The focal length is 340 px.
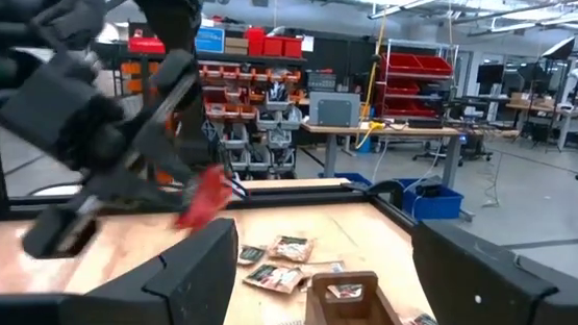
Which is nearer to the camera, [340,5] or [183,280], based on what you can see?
[183,280]

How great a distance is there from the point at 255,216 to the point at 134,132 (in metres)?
0.42

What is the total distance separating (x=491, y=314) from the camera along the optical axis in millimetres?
68

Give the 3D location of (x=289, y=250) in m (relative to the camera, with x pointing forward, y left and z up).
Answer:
(0.526, 0.000, -0.138)

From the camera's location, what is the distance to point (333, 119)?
2.34m

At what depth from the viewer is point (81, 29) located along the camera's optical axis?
274mm

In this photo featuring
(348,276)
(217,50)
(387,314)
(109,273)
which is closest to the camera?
(387,314)

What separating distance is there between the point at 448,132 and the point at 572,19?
386.1 centimetres

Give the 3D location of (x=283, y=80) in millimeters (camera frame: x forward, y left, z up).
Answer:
(2233, 34, 539)

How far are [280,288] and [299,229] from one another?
7.43 inches

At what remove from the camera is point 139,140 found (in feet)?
0.83

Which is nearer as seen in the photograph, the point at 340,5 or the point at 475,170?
the point at 475,170

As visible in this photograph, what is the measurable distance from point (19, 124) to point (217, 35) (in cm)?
211.0

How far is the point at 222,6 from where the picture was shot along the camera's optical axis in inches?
187.76

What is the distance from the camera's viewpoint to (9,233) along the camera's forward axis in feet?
1.79

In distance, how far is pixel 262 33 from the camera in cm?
219.7

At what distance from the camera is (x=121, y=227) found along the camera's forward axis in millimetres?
588

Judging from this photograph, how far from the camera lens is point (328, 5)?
487.3 cm

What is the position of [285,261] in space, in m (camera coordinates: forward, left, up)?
(0.500, 0.005, -0.149)

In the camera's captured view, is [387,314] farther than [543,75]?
No

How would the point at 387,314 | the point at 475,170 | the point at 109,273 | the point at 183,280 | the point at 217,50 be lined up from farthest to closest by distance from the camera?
the point at 475,170 → the point at 217,50 → the point at 109,273 → the point at 387,314 → the point at 183,280

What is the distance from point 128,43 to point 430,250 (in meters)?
2.68

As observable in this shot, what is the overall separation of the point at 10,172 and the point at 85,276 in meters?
3.75
